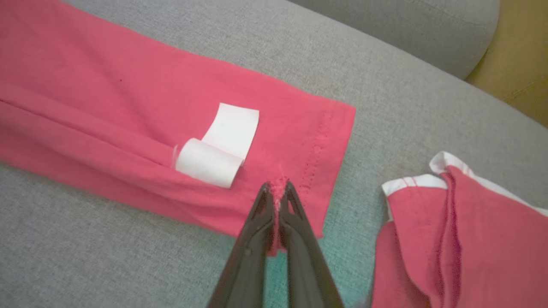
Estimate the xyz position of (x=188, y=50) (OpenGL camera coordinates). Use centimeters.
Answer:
(-6.6, 9.2, -15.9)

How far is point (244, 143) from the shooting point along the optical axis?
127 millimetres

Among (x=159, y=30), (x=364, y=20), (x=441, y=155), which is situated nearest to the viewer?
(x=441, y=155)

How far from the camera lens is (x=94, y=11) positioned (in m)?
0.163

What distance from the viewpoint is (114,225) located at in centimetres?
11.4

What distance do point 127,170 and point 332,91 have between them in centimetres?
14.7

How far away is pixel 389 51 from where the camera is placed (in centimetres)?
21.2

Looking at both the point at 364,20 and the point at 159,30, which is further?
the point at 364,20

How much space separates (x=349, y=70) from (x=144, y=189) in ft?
0.579

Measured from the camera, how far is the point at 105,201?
11.8cm

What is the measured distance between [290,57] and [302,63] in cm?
1.1

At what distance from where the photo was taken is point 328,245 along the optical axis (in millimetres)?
125

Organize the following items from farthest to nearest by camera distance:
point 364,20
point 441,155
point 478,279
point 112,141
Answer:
1. point 364,20
2. point 441,155
3. point 112,141
4. point 478,279

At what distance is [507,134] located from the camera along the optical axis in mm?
191

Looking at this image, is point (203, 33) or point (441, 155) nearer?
point (441, 155)

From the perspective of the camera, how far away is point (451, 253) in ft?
0.322

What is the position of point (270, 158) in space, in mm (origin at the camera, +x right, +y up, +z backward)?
(-3, 7, -122)

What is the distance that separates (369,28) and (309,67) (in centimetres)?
24.6

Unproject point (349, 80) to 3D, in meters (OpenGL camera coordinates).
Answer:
(0.062, 0.075, -0.173)

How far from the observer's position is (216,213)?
0.107 m

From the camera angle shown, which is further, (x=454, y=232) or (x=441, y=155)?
(x=441, y=155)

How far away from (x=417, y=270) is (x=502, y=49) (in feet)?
1.455
